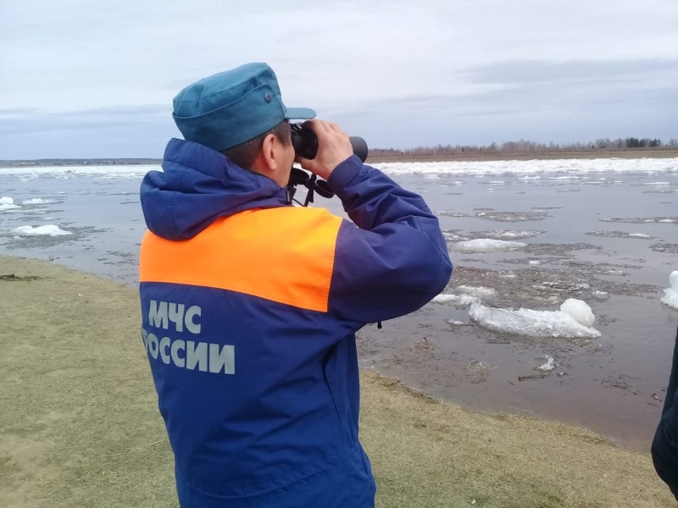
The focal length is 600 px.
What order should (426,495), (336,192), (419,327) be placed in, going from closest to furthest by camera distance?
(336,192) → (426,495) → (419,327)

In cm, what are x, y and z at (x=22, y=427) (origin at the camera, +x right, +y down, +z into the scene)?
(-219, 120, 415)

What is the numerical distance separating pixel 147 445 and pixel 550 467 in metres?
2.59

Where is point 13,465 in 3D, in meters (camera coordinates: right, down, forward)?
(-1.99, 1.30, 3.68)

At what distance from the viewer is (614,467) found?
147 inches

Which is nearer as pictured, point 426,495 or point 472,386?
point 426,495

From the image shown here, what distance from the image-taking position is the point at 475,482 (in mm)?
3506

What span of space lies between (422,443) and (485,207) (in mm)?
15300

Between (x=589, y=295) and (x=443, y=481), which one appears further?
(x=589, y=295)

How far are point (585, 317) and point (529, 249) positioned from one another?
15.5ft

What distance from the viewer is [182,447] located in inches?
63.8

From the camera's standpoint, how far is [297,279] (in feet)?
4.76

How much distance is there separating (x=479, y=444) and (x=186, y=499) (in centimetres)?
273

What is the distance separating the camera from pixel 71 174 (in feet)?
211

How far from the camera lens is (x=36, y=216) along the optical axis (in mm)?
20812

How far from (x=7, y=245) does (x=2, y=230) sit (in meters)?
3.40

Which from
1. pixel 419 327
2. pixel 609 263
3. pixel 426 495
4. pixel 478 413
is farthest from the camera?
pixel 609 263

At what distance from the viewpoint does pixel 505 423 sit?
4.40 m

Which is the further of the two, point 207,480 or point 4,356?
point 4,356

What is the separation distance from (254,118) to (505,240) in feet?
37.0

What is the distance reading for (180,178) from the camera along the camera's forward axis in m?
1.54

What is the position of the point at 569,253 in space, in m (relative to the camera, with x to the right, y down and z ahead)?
(4.07, -0.01, 10.61)

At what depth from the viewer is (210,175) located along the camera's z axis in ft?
4.99
